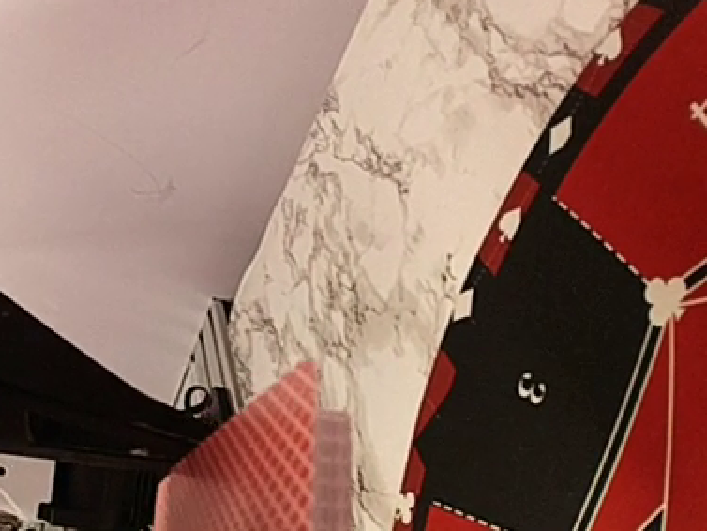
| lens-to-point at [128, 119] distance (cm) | 53.5 |
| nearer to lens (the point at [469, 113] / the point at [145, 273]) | point at [469, 113] |
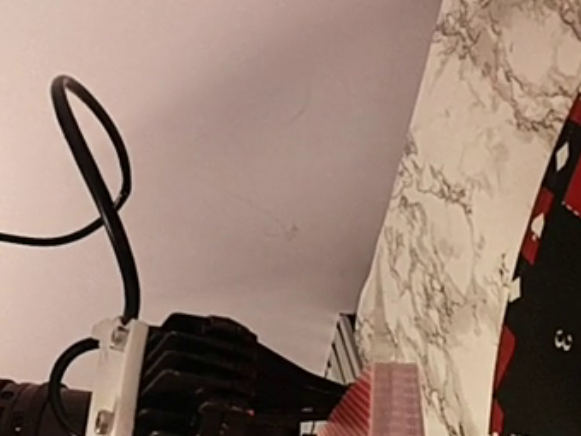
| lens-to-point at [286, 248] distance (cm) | 69.7 |
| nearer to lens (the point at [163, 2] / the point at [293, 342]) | point at [163, 2] |
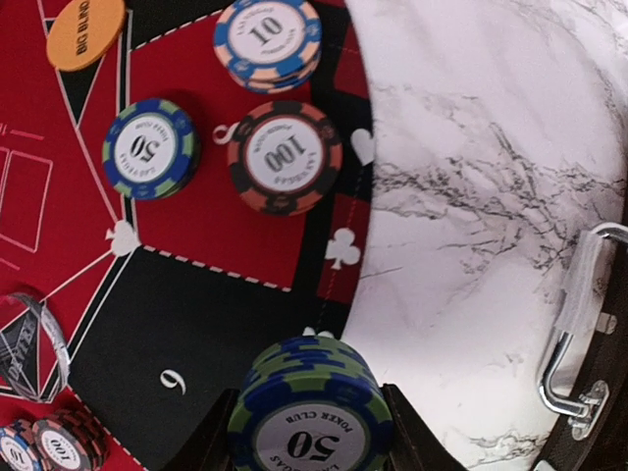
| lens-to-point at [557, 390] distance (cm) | 14.3 |
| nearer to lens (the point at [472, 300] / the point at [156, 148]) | point at [156, 148] |
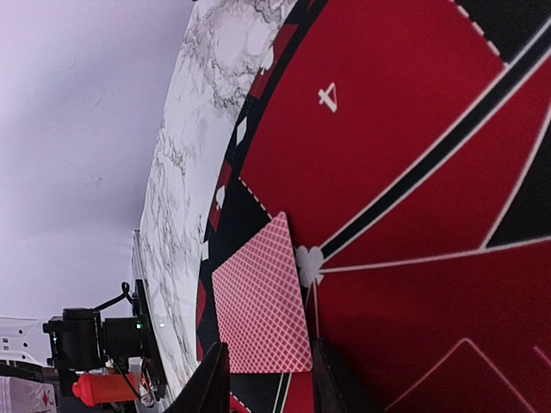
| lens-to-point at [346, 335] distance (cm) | 8.8 |
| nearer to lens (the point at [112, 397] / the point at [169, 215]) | point at [169, 215] |
